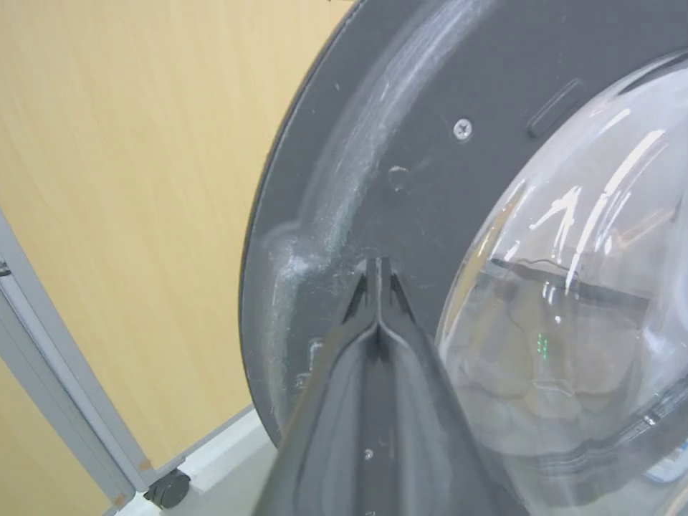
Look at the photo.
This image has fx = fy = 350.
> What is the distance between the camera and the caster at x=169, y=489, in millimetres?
About 672 millimetres
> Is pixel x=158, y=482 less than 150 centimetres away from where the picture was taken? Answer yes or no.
Yes
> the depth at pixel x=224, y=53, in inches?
About 20 inches
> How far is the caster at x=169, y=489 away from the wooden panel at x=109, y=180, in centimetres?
About 55 centimetres
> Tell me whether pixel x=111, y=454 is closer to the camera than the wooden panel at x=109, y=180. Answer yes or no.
No
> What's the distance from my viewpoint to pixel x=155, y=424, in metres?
About 0.64 metres
